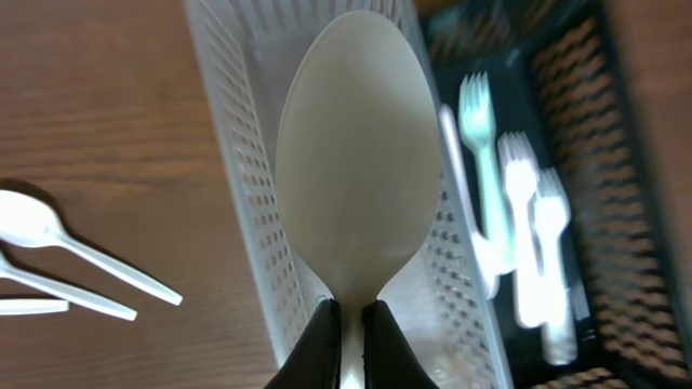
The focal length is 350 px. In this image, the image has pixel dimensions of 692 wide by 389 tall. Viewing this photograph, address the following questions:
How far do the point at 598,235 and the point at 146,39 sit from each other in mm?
381

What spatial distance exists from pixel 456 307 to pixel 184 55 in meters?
0.284

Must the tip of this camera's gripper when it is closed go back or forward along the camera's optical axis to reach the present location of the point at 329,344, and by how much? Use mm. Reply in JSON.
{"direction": "back", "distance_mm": 27}

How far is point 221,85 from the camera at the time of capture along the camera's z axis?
201 millimetres

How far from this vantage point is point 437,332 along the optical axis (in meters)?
0.288

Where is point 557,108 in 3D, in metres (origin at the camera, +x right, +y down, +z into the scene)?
(0.157, -0.065, 0.263)

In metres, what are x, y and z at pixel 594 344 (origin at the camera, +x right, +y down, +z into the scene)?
(0.201, 0.122, 0.285)

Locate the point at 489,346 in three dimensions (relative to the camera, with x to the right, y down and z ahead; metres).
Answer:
(0.080, 0.086, 0.198)

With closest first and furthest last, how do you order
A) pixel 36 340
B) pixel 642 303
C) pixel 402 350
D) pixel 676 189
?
pixel 402 350 → pixel 642 303 → pixel 36 340 → pixel 676 189

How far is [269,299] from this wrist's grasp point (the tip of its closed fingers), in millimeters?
114

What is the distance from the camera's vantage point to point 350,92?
8.2cm

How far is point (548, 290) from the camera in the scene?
28.4 cm

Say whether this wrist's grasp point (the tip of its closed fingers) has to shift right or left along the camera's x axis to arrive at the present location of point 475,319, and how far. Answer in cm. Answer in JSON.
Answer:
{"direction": "right", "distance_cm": 7.7}

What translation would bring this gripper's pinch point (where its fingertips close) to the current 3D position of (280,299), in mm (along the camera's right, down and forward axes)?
(-40, 30, 118)

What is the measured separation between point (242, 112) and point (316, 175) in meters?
0.170

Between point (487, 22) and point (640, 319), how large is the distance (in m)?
0.232

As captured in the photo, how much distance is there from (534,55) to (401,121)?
244mm

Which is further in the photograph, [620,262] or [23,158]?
[23,158]

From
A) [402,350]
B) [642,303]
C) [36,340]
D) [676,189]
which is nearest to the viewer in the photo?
[402,350]

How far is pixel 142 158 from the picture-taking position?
0.916ft

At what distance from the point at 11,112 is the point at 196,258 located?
7.28 inches

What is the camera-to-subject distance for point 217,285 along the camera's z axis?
0.281m

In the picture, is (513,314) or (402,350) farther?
(513,314)

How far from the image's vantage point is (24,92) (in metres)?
0.275

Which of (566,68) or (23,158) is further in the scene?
(23,158)

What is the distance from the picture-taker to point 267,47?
285 mm

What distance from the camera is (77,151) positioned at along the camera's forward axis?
27.7 cm
